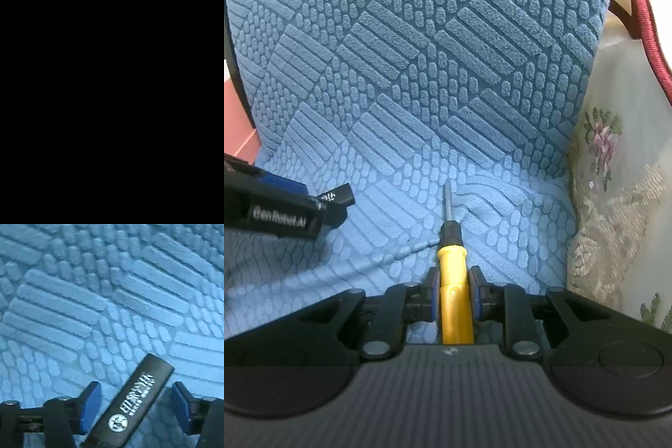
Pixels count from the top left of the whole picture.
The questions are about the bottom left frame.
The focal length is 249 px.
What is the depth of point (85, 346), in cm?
18.3
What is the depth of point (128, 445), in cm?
15.0
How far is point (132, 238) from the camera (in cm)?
16.2
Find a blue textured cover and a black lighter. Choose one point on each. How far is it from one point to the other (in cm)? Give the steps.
Blue textured cover: at (105, 240), depth ~ 15.6 cm
Black lighter: at (131, 404), depth ~ 15.5 cm
Gap in the image plane ~ 10.8 cm
Depth gap = 15.6 - 15.5 = 0.1 cm
Distance = sqrt(gap in the image plane**2 + depth gap**2) = sqrt(10.8**2 + 0.1**2) = 10.8 cm
